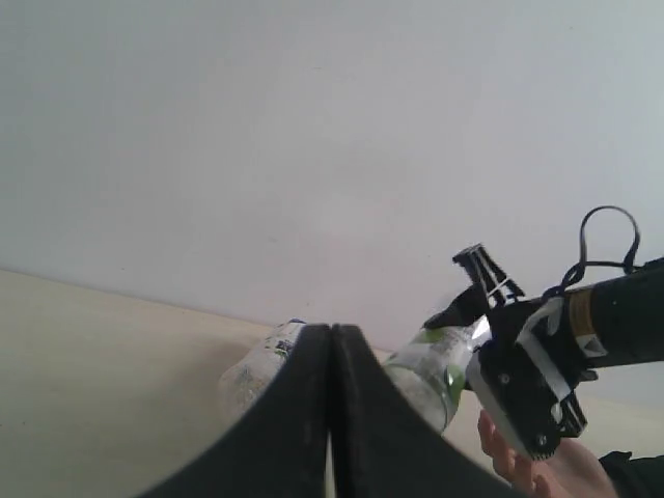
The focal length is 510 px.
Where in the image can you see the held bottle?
(436, 367)

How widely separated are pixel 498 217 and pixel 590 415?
36.8 cm

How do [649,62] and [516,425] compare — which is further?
[649,62]

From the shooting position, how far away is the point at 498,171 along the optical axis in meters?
0.740

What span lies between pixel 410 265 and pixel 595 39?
0.400m

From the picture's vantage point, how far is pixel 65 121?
0.600 metres

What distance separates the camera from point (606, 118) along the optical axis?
0.750m

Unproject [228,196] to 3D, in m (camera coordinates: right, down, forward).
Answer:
(-0.132, -0.039, 0.666)

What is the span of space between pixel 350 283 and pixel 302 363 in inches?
25.73

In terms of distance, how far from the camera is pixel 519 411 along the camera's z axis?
0.325m

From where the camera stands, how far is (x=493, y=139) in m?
0.722

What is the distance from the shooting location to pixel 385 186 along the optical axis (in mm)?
709

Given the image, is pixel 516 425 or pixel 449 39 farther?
pixel 449 39

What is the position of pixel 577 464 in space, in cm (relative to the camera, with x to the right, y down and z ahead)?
(22.4, 21.6, 46.8)

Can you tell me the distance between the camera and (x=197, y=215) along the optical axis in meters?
0.665

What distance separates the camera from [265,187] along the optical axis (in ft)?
2.207

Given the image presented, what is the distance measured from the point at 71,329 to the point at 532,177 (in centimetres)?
63.8

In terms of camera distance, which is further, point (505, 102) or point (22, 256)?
point (505, 102)
